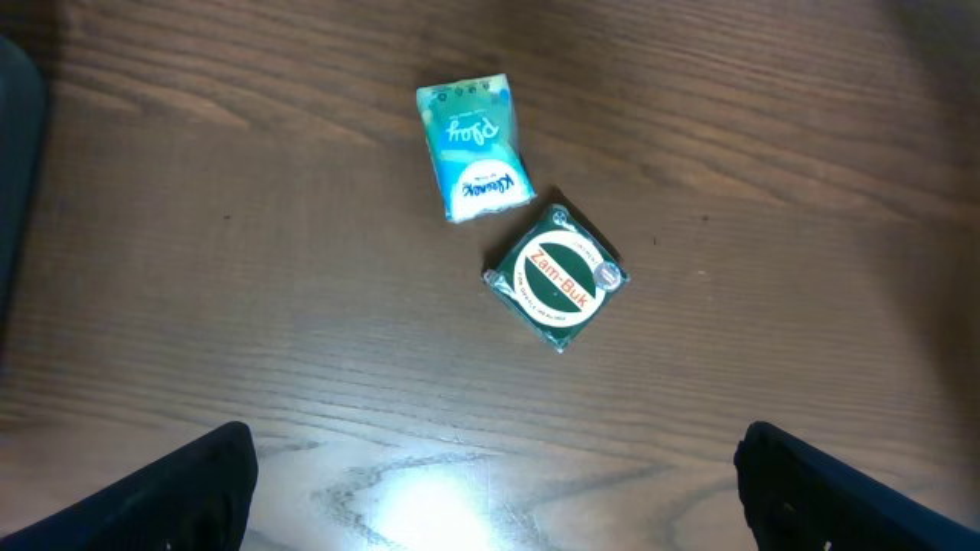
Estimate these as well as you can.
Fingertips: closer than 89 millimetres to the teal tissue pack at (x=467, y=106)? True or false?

False

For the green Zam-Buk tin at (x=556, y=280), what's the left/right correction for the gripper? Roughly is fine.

36 millimetres to the right

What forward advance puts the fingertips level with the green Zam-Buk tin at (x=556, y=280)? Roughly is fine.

189 millimetres

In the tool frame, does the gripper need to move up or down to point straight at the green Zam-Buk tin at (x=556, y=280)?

Down

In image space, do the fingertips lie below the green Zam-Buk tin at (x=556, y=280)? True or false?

True

